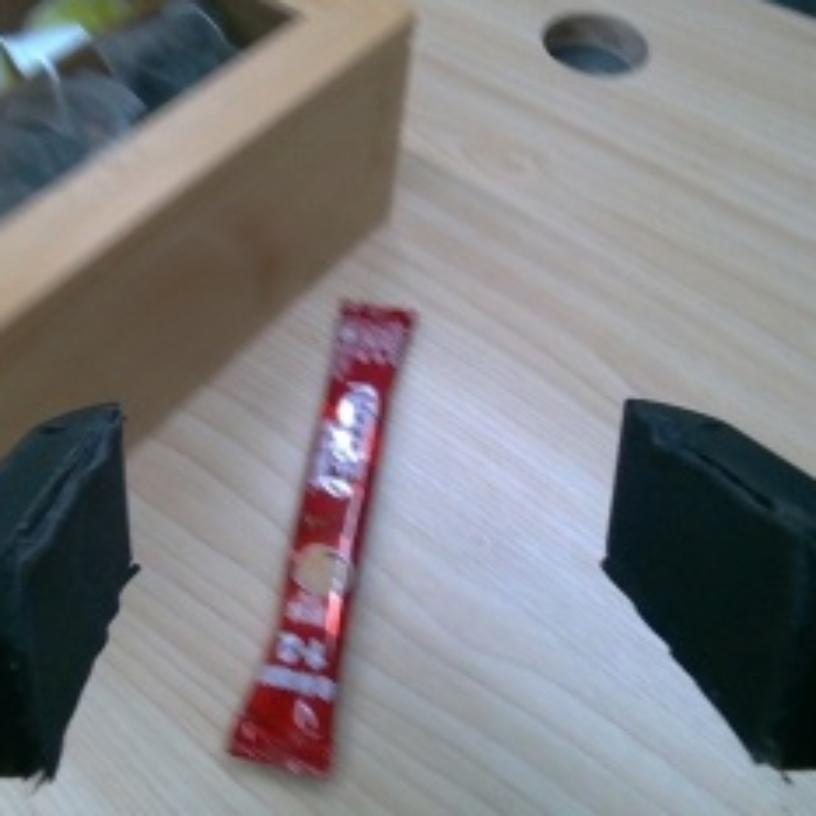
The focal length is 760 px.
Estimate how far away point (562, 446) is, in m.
0.25
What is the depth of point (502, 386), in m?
0.26
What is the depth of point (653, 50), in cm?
35.5
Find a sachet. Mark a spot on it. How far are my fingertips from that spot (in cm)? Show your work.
Where the fingertips would meet: at (363, 440), depth ≈ 11.2 cm
Sachet: at (327, 537), depth ≈ 22.1 cm
Forward = object depth - fingertip depth = 22.1 - 11.2 = 10.9 cm
Right of the fingertips ≈ -0.2 cm
Down from the fingertips ≈ 3.5 cm
Total distance = √(forward² + right² + down²) = √(10.9² + (-0.2)² + 3.5²) = 11.4 cm
